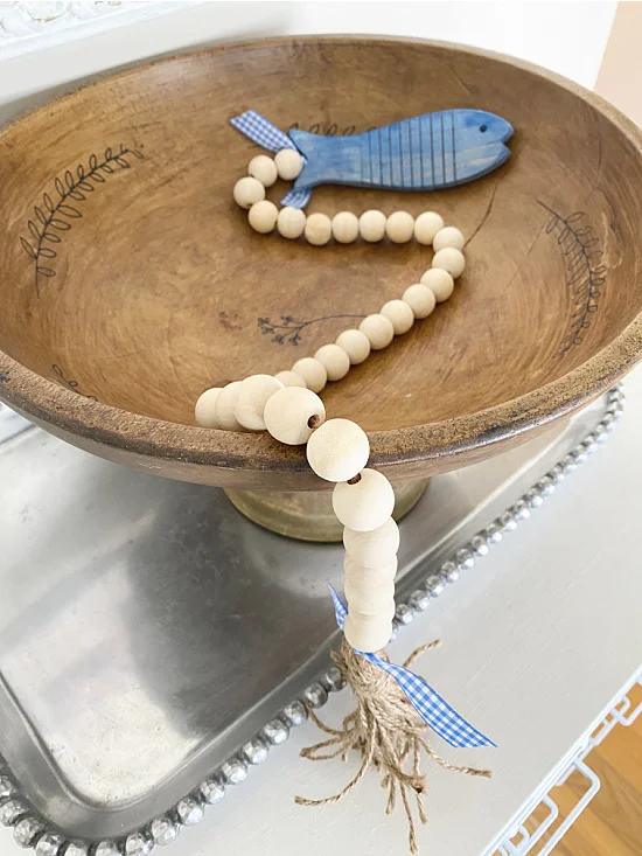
Q: distance from camera to the point at x=406, y=152?
A: 22.7 in.
Q: How far is the blue wooden fish at x=392, y=152 from me, looking through this camera?
A: 22.9 in.
Q: Work out how far the blue gingham ribbon at x=423, y=696 is from the camera's viewpoint.
A: 15.9 in.
Q: camera to the wooden bead at x=337, y=450 distance pls
A: 13.6 in.
Q: Of the point at x=62, y=591 and the jute twine tassel, which has the smaller depth?
A: The jute twine tassel.
